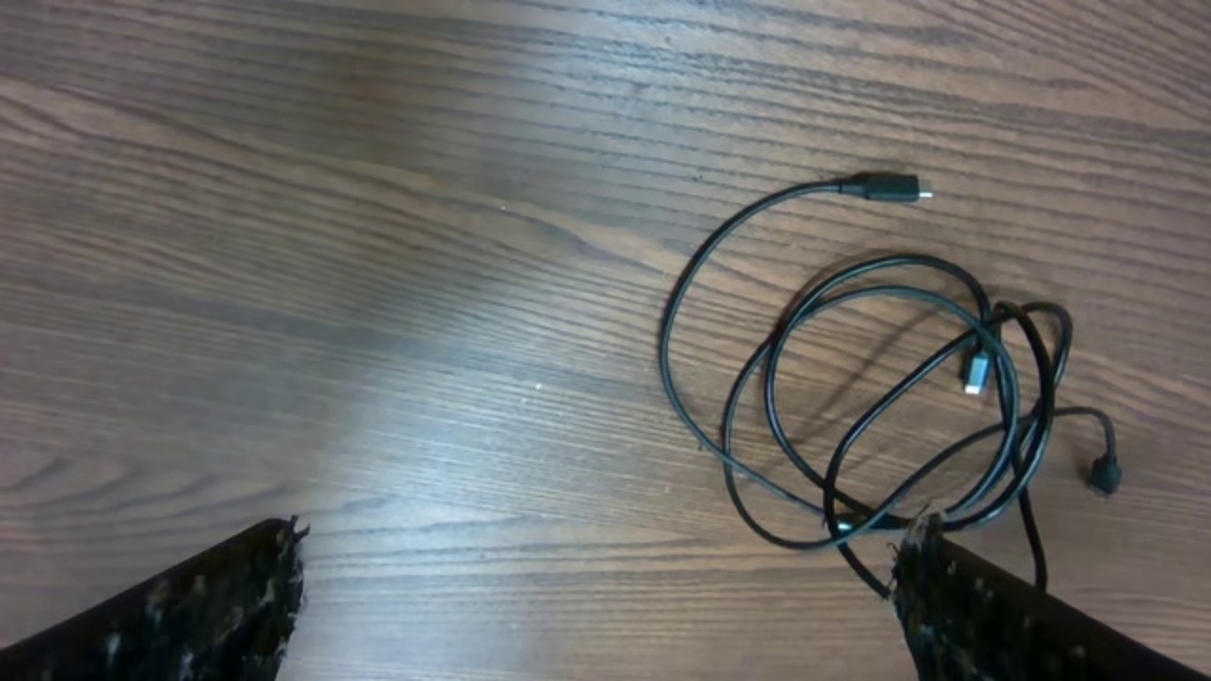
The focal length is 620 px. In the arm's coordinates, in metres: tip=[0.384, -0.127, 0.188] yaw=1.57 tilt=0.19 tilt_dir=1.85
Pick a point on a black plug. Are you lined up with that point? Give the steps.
Black plug: pixel (1107, 471)
Where the gripper would land: (527, 245)
Offset right in the image ≈ 0.337 m
Offset up in the image ≈ -0.145 m
Image right, in the arm's axes = (cos(yaw), sin(yaw)) = (cos(1.57), sin(1.57)) = (0.001, 1.000)
Image up, in the arm's axes = (-sin(yaw), cos(yaw)) = (-1.000, 0.001)
Move = offset right * image right + offset up * image up = 0.337 * (0.001, 1.000) + (-0.145) * (-1.000, 0.001) = (0.145, 0.337) m
New position = tip + move = (0.384, -0.127) + (0.145, 0.337) = (0.529, 0.210) m
Distance to move = sqrt(0.145^2 + 0.337^2) = 0.367 m
Lined up (within 0.02 m)? 0.367 >= 0.02, so no
